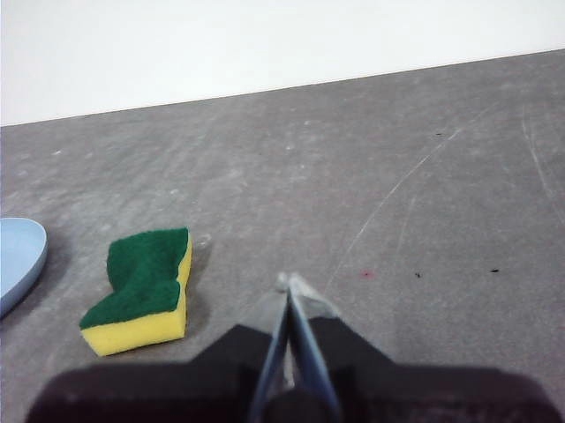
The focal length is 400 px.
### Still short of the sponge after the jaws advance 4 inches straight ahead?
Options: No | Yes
Yes

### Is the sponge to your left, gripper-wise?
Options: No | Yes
Yes

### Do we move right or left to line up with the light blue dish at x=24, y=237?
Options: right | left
left

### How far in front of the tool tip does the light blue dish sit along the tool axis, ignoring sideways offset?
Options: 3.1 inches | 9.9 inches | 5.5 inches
9.9 inches

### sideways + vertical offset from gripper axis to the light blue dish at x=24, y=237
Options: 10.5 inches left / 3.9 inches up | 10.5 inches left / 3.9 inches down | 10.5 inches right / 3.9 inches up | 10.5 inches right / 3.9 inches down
10.5 inches left / 3.9 inches down

